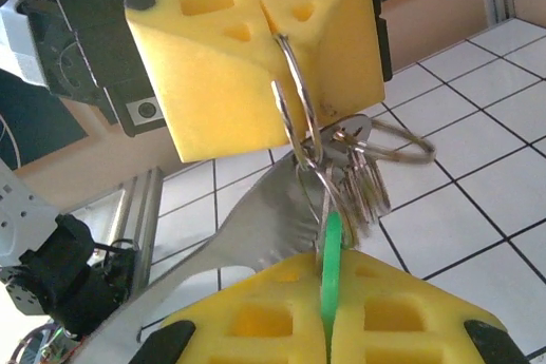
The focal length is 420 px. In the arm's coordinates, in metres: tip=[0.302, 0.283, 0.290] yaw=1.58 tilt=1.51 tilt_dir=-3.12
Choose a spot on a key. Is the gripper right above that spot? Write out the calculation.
Key: pixel (333, 251)
Where the gripper would land: (328, 277)
Offset right in the image: about 0.007 m
Offset up in the image: about -0.010 m (measured parallel to the ground, though from here the point appears above the landing spot)
Image right, in the arm's axes = (cos(yaw), sin(yaw)) = (cos(1.58), sin(1.58)) = (-0.009, 1.000)
Image up, in the arm's axes = (-sin(yaw), cos(yaw)) = (-1.000, -0.009)
Move = offset right * image right + offset up * image up = 0.007 * (-0.009, 1.000) + (-0.010) * (-1.000, -0.009) = (0.010, 0.007) m
Goal = tip + move = (0.302, 0.283) + (0.010, 0.007) = (0.312, 0.290) m
Distance to move = sqrt(0.010^2 + 0.007^2) = 0.012 m
Lined up (within 0.02 m)? 0.012 < 0.02, so yes
